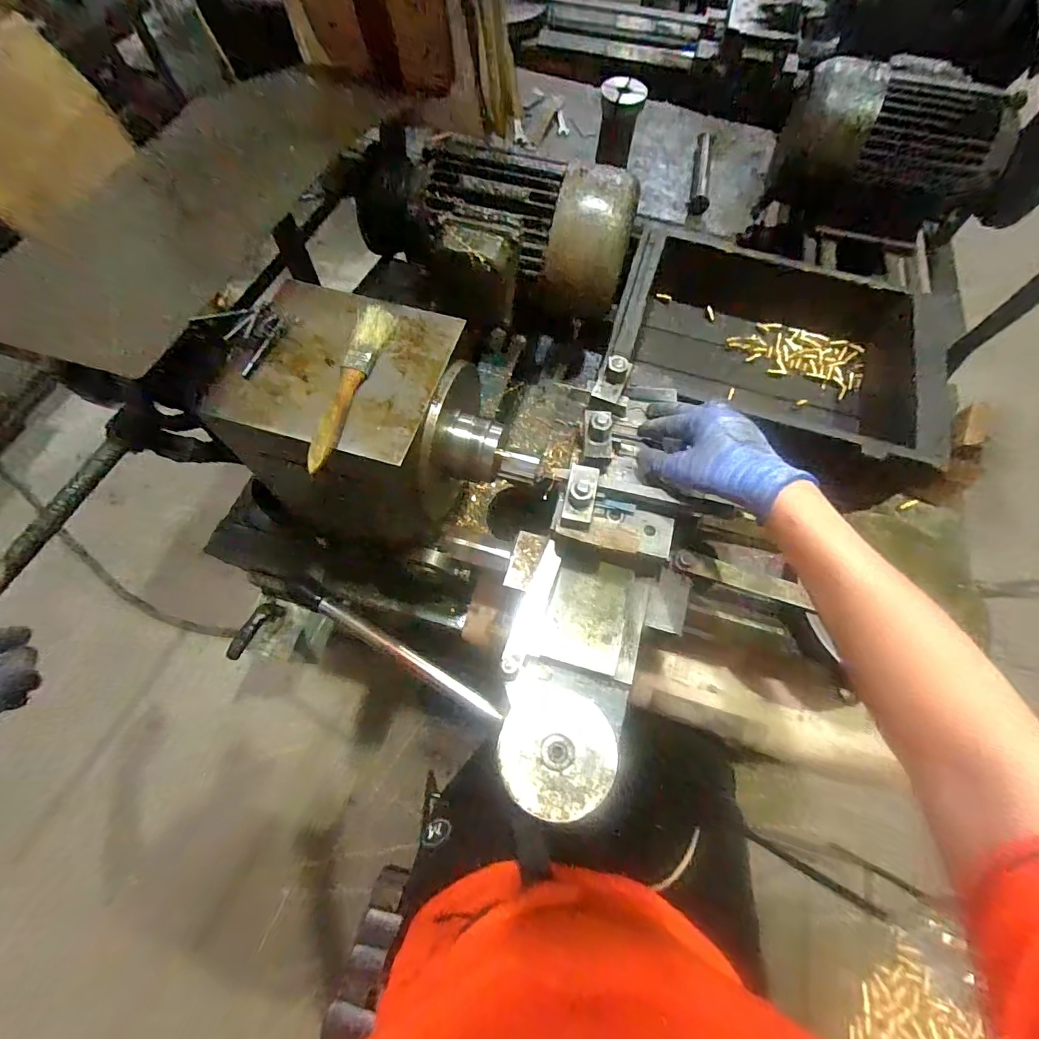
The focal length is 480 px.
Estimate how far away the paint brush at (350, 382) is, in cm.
37.0
